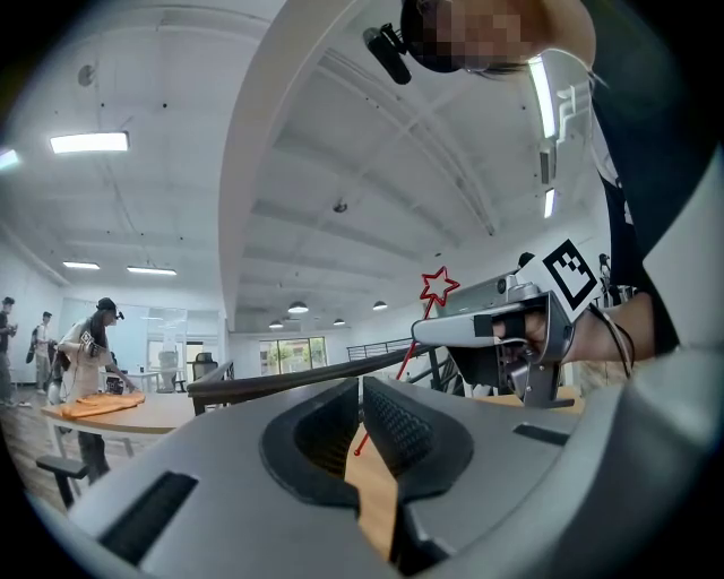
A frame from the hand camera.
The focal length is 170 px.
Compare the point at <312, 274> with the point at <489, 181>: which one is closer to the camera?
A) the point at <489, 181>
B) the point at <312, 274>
A) the point at <489, 181>
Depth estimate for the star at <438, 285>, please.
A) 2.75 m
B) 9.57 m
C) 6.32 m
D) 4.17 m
C) 6.32 m
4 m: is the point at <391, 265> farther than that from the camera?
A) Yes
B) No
A) Yes
